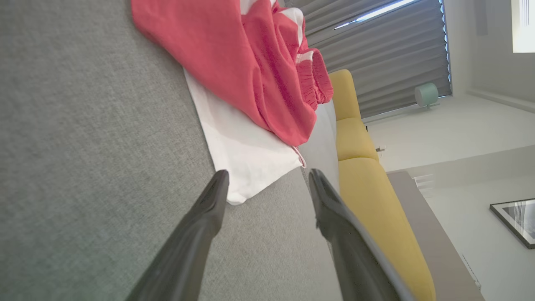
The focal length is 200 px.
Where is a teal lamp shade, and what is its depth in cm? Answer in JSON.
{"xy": [426, 91], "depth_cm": 269.9}
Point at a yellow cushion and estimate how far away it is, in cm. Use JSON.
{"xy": [366, 190], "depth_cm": 125.8}
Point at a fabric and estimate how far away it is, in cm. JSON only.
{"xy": [238, 45], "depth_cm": 15.6}
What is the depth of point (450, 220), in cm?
151.2
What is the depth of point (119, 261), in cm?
10.3
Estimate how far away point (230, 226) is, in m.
0.178
